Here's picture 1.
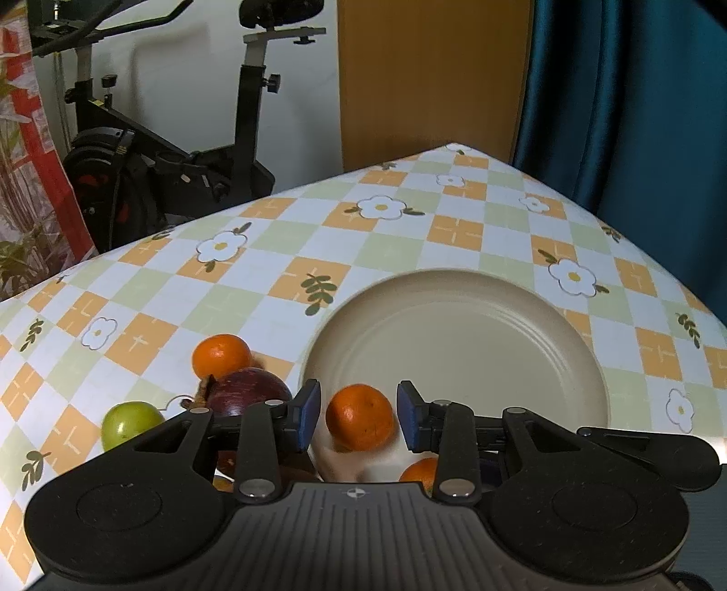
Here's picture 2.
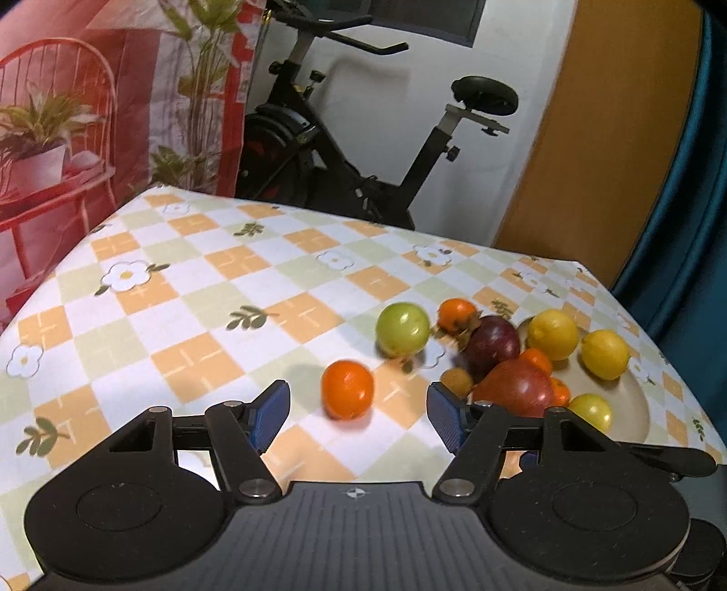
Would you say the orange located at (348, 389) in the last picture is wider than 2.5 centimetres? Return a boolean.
True

